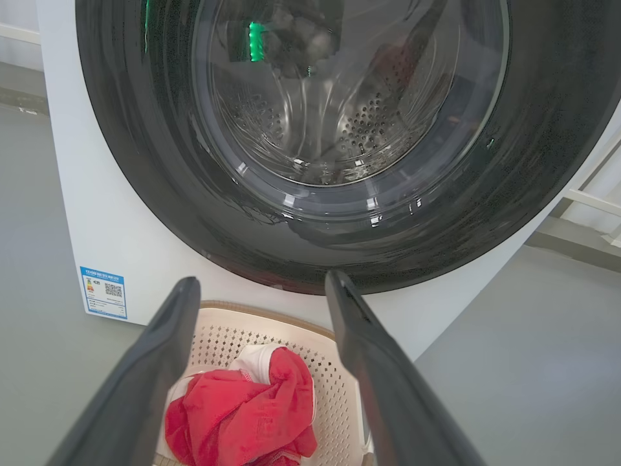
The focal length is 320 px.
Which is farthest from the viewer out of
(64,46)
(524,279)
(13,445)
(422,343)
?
(524,279)

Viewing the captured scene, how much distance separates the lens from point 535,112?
0.936 ft

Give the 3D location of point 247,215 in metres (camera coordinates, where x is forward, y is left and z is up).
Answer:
(0.347, 0.071, 0.019)

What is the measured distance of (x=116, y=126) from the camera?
10.71 inches

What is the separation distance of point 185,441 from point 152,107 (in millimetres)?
382

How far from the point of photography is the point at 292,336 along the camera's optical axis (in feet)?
1.55

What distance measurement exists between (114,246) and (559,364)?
98.6cm

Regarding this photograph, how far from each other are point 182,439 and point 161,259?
0.23 m

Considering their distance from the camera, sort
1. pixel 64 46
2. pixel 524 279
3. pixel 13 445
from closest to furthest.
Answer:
pixel 64 46, pixel 13 445, pixel 524 279

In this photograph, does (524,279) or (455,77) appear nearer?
(455,77)

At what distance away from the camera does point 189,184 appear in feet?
1.04

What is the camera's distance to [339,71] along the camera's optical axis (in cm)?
30.3

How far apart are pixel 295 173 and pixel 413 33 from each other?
0.17 m

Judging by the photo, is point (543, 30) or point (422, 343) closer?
point (543, 30)

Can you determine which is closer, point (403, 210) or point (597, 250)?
point (403, 210)

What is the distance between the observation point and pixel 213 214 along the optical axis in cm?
33.5

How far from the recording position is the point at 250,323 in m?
0.46

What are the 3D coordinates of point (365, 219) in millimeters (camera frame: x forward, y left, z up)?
(372, -63, 15)

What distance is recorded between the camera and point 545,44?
25.7 cm

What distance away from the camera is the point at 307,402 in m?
0.39

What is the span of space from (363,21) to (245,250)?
255mm

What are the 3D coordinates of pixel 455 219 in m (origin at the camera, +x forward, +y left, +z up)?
(0.347, -0.151, 0.014)

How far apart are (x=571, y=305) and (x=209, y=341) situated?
112.7 cm
